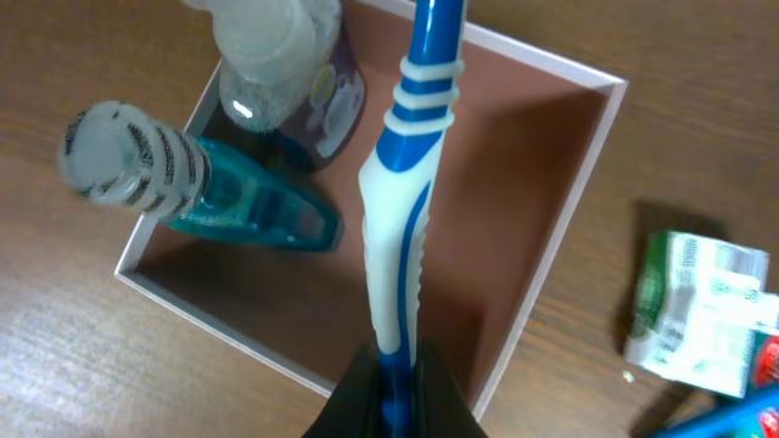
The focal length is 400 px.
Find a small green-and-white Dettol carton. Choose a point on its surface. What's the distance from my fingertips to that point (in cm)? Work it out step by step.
Where the fingertips would meet: at (385, 362), depth ≈ 9.5 cm
Small green-and-white Dettol carton: at (704, 308), depth ≈ 22.3 cm
Forward = object depth − fingertip depth = 22.3 − 9.5 = 12.8 cm
Right of the fingertips ≈ 18.1 cm
Down from the fingertips ≈ 1.7 cm
Straight-line distance = √(forward² + right² + down²) = √(12.8² + 18.1² + 1.7²) = 22.2 cm
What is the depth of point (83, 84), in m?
0.33
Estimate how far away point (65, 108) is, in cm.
32.4
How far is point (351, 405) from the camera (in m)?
0.06
